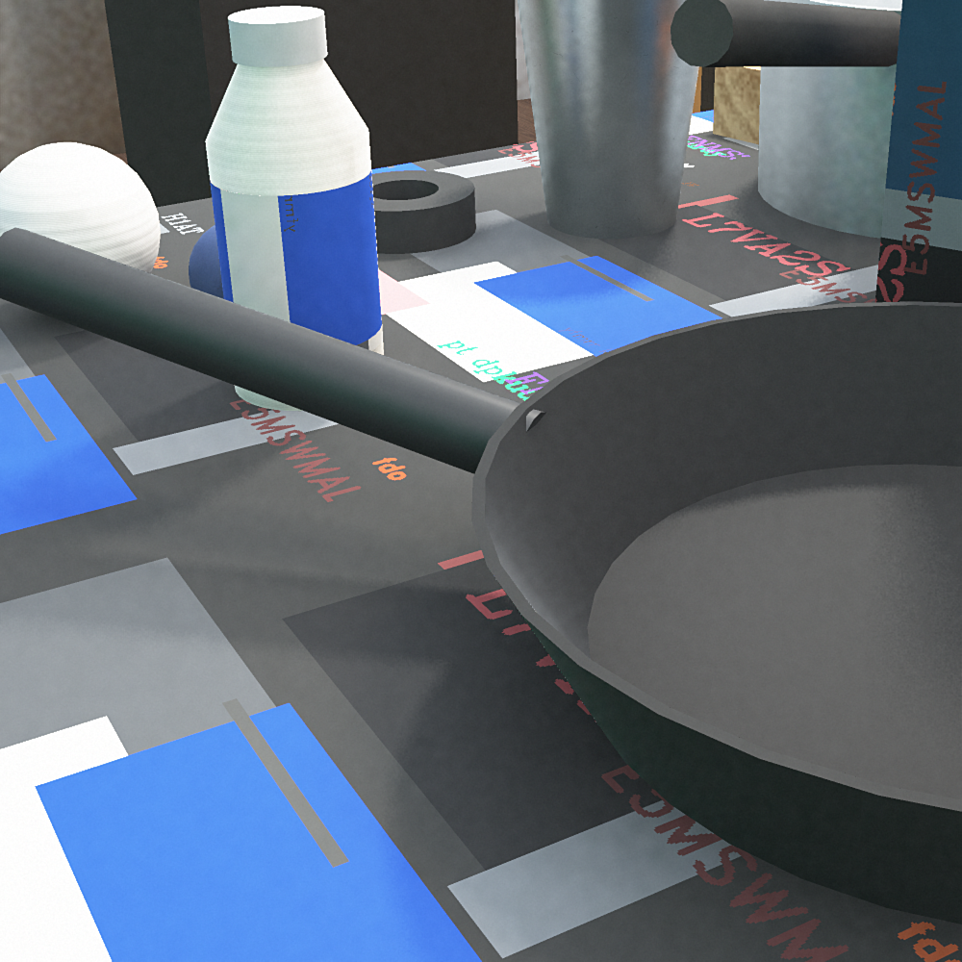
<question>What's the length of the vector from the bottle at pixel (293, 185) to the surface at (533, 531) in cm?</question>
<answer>16.2 cm.</answer>
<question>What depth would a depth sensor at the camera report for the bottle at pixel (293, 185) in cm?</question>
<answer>46.8 cm.</answer>
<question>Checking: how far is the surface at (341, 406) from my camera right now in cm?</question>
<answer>40.2 cm.</answer>
